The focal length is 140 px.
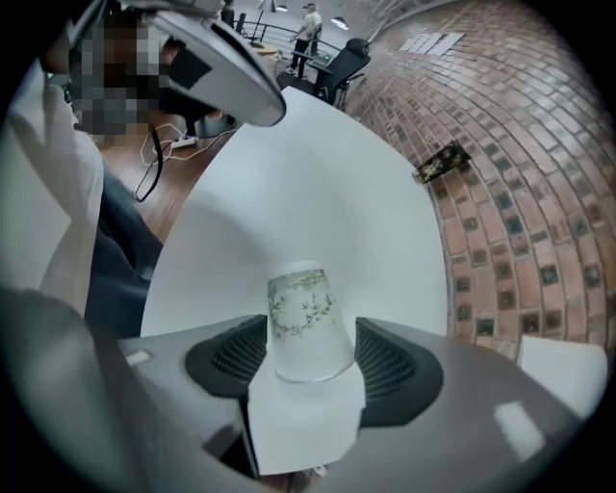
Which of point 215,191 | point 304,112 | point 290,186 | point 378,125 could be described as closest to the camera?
point 215,191

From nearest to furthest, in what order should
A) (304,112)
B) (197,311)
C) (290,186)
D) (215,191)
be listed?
(197,311) → (215,191) → (290,186) → (304,112)

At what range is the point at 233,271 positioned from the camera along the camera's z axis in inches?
5.99

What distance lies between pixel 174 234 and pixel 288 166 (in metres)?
0.19

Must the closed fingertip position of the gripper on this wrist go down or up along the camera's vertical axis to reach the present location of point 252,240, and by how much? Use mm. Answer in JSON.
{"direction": "up", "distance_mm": 58}

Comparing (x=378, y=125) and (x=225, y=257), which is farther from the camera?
(x=378, y=125)

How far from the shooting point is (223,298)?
0.458 ft

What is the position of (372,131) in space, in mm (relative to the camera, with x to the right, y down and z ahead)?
(540, -958, 987)

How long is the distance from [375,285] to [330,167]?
233mm

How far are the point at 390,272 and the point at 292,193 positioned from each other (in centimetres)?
22.1

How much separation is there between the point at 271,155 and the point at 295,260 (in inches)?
7.04

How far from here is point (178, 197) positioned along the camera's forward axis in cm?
81.3

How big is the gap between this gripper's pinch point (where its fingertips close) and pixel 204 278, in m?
0.11

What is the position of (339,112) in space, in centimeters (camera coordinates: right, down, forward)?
(9.7, -42.7, 36.7)

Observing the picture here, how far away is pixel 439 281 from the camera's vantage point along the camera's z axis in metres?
0.32

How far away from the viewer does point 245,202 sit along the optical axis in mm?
180

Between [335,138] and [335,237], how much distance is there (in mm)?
263

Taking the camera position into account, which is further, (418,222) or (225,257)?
(418,222)

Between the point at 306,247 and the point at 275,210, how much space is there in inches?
2.62

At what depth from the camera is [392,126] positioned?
2.478ft

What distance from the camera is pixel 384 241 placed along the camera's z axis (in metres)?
0.26

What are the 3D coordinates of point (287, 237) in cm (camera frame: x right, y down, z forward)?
(-2.9, -1.0, 18.9)

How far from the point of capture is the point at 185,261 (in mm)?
133

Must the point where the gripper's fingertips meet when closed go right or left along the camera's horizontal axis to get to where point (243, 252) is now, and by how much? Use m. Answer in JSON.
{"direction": "left", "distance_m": 0.070}

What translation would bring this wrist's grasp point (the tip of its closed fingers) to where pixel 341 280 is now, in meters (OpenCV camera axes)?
(0.053, -0.001, 0.095)

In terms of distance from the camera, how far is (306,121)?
0.934ft
